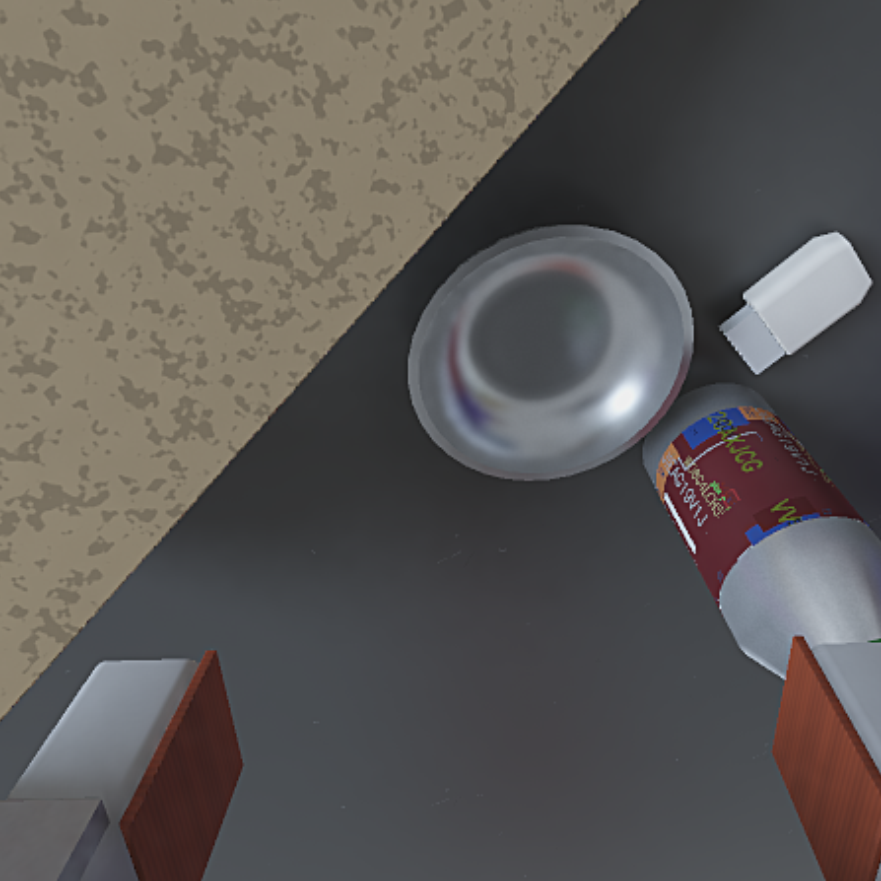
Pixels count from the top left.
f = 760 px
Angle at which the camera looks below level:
53°
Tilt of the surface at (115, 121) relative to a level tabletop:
23°
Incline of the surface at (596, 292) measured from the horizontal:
7°
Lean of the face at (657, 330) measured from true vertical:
39°
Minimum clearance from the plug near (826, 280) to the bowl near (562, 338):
19 millimetres
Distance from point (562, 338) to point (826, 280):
82 millimetres
